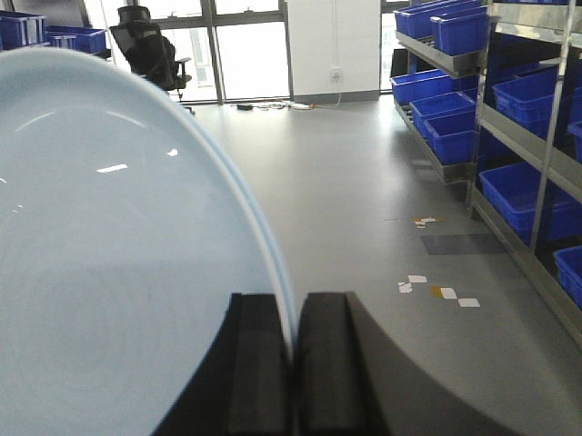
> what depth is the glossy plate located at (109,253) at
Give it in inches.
5.9
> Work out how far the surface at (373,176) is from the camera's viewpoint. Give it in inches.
112.6
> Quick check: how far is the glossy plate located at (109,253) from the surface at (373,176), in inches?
109.2
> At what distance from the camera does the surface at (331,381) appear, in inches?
3.3
